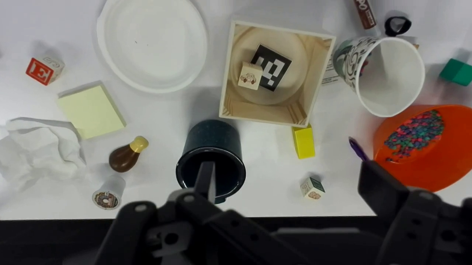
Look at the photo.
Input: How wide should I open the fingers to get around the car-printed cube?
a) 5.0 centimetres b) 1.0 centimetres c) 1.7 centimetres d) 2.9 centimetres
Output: d)
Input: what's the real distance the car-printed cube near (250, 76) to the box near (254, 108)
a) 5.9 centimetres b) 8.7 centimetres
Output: a)
